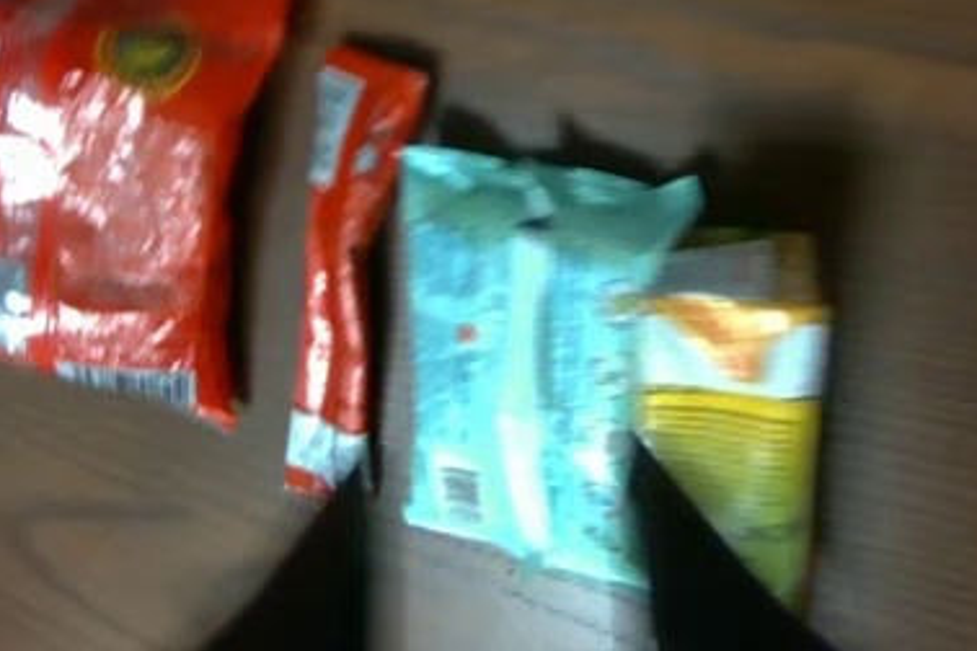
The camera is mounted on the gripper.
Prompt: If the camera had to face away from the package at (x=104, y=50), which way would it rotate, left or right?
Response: right

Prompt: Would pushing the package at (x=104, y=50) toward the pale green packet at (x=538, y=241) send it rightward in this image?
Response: yes

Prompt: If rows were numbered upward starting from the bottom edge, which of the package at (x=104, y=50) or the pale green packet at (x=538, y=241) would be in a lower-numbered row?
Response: the pale green packet

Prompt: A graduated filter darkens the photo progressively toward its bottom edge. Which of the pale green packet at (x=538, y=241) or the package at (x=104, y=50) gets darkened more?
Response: the pale green packet

